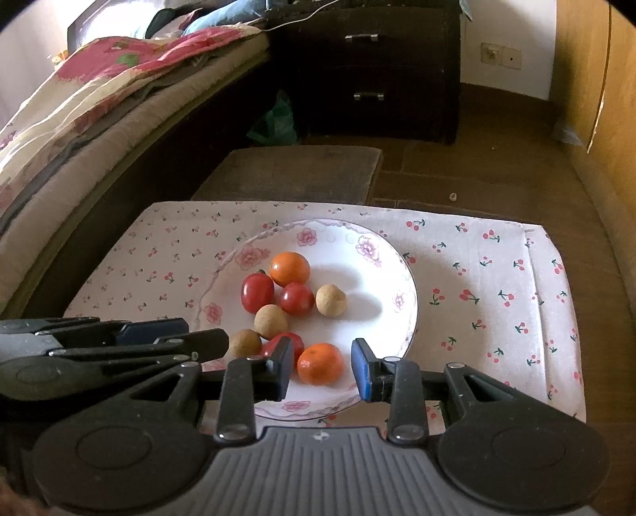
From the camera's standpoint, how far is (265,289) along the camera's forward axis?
25.3 cm

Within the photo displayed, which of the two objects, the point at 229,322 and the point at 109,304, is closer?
the point at 229,322

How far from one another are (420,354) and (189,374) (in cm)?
18.7

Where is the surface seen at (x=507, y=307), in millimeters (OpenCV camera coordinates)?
(166, 28, 224)

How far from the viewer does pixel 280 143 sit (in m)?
0.91

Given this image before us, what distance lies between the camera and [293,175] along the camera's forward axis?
0.42 metres

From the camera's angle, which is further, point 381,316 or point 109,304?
point 109,304

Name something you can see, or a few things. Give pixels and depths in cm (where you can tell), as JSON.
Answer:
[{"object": "white flowered plate", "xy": [390, 286], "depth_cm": 24.0}, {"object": "bed", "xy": [80, 111]}, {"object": "orange", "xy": [320, 364], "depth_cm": 20.0}]

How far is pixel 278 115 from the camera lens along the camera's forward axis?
0.84 metres

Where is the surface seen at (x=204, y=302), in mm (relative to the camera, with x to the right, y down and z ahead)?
(-105, 24, 254)

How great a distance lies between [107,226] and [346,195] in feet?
1.26

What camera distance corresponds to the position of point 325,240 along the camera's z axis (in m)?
0.29

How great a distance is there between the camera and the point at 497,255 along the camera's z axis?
25.6 centimetres

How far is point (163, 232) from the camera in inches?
15.01

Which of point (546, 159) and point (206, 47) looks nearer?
point (206, 47)

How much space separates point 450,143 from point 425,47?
339 mm

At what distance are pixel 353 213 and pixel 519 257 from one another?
0.605 feet

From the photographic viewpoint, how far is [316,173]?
410 mm
